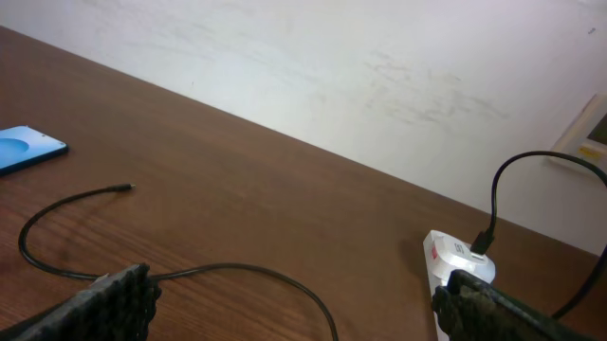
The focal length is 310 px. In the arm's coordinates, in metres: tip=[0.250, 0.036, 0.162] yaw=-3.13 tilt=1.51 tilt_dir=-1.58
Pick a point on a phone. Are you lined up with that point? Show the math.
Phone: pixel (28, 147)
Where the gripper would land if lowered vertically: below the picture
Error right in the picture ~ -0.286 m
Error up in the picture ~ 0.259 m
Picture right, in the arm's axes = (cos(yaw), sin(yaw)) = (cos(-3.13), sin(-3.13)) = (-1.000, -0.012)
Picture up, in the arm's axes = (-sin(yaw), cos(yaw)) = (0.012, -1.000)
Move = error right * picture right + error up * picture up = -0.286 * (-1.000, -0.012) + 0.259 * (0.012, -1.000) = (0.289, -0.256) m
Target = tip + move = (0.250, 0.036) + (0.289, -0.256) = (0.539, -0.220) m
Length of the move = sqrt(0.289**2 + (-0.256)**2) = 0.386 m
Lined up (within 0.02 m)? 0.386 >= 0.02, so no
